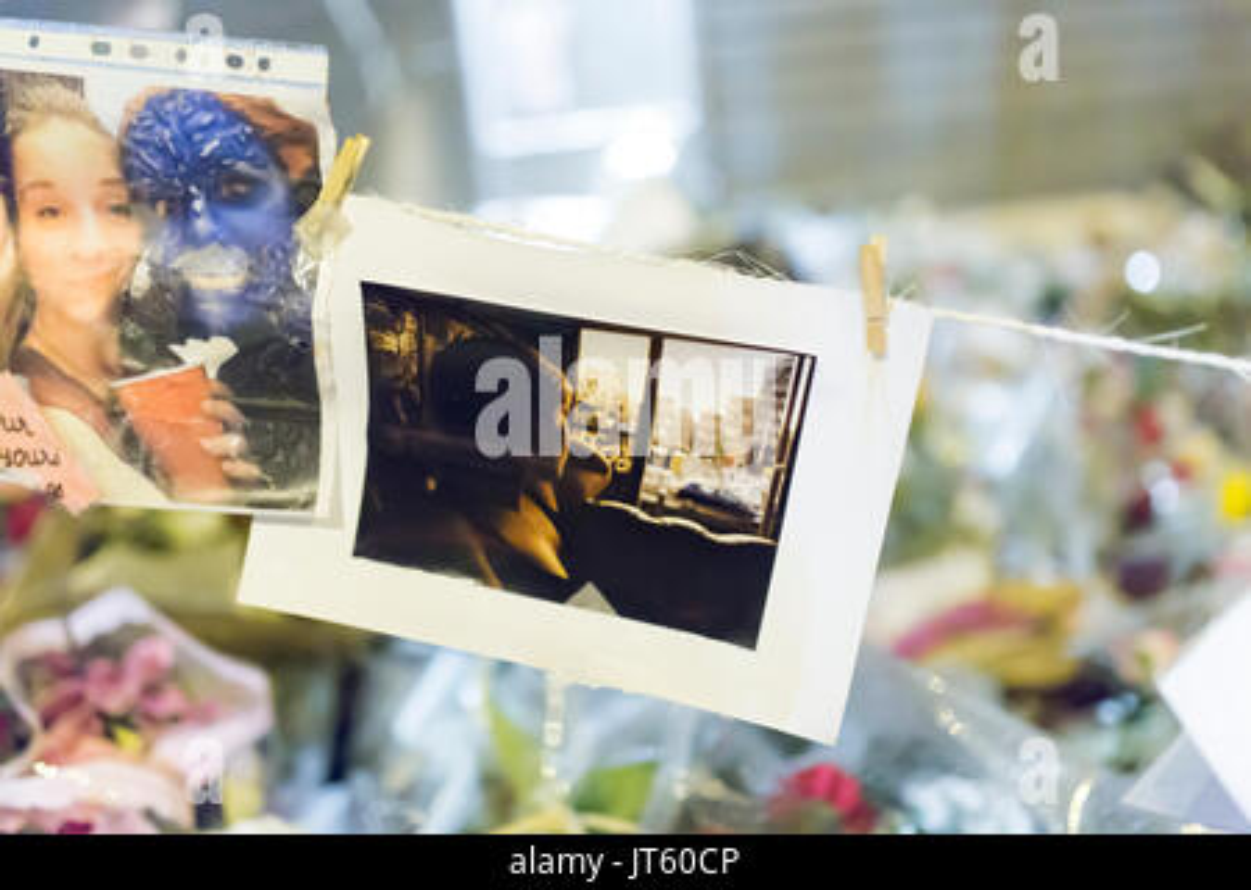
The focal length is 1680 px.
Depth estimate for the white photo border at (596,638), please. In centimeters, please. About 85.5 cm.
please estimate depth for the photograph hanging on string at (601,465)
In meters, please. About 0.847 m.
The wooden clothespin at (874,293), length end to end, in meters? About 0.058 m.
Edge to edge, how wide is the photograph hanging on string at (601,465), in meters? About 0.277 m.
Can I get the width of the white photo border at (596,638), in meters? About 0.276 m.
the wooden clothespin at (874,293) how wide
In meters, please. About 0.011 m.
